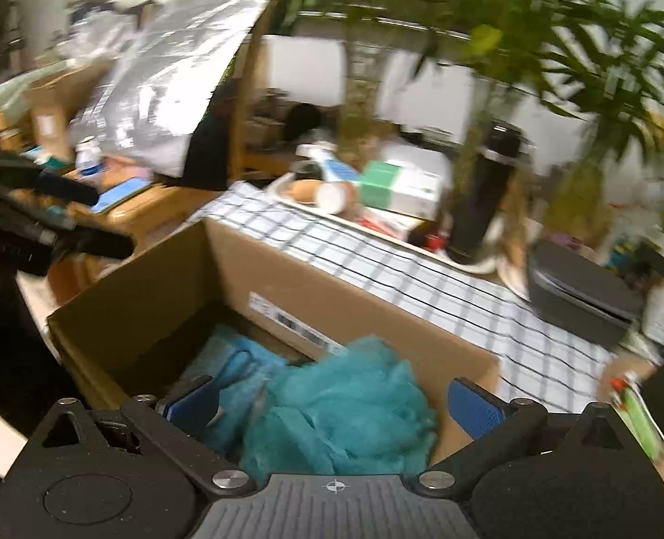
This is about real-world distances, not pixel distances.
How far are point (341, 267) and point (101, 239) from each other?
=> Straight line: 39 cm.
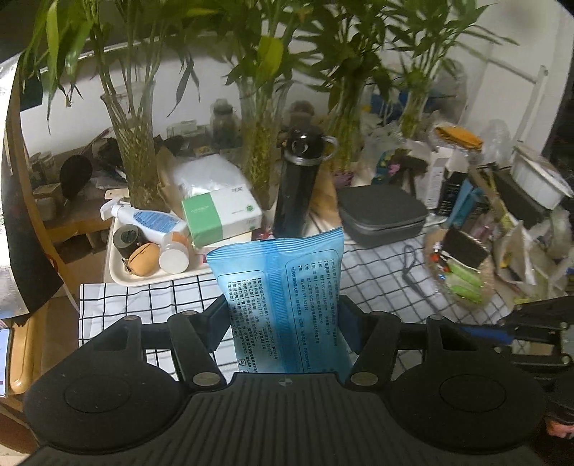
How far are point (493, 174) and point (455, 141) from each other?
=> Straight line: 17 cm.
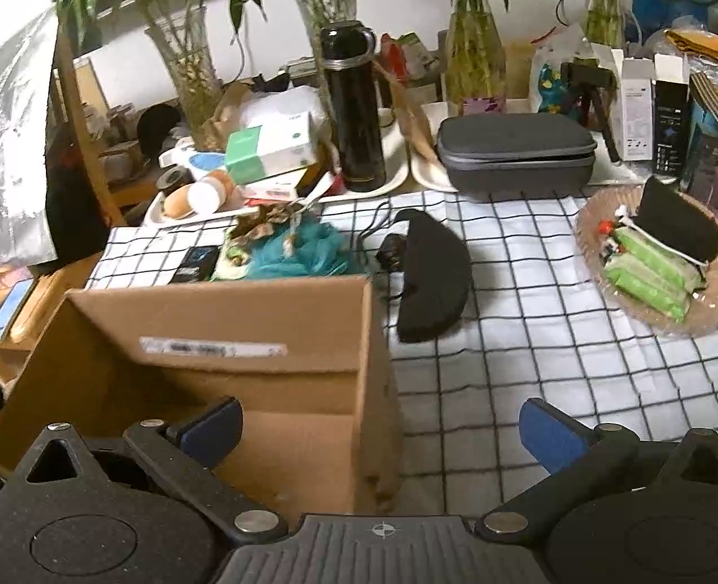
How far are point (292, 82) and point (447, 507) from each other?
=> Straight line: 97 cm.
